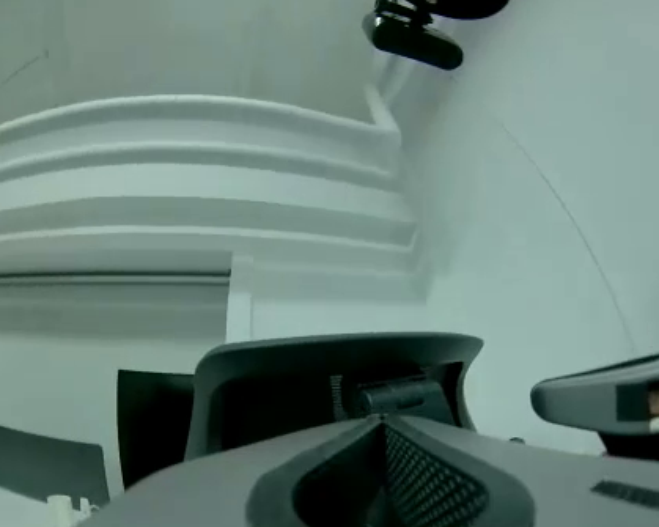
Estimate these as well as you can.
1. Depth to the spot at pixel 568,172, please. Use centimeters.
about 58.7cm
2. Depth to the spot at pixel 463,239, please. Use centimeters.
about 110.1cm
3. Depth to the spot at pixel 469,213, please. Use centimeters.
about 107.5cm
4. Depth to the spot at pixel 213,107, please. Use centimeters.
about 73.0cm
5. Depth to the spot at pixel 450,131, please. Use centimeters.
about 123.3cm
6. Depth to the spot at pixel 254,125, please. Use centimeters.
about 81.6cm
